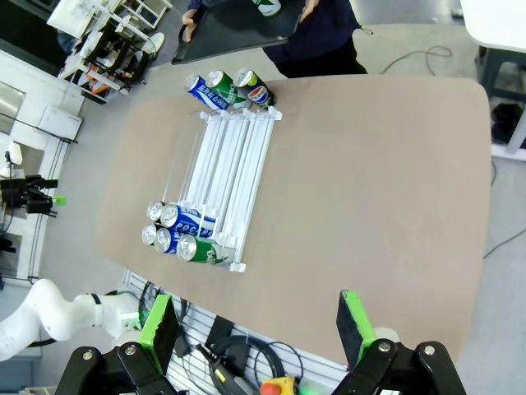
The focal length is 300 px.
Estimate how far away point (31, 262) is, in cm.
320.0
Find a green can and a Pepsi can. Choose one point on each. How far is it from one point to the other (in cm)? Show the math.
Green can: pixel (200, 250), depth ≈ 55.6 cm
Pepsi can: pixel (183, 220), depth ≈ 60.8 cm
Gap across the image ≈ 7.2 cm
Depth gap = 60.8 − 55.6 = 5.2 cm
Total distance = √(gap across the image² + depth gap²) = √(7.2² + 5.2²) = 8.9 cm
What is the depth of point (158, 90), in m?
2.530
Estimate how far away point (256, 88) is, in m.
0.636
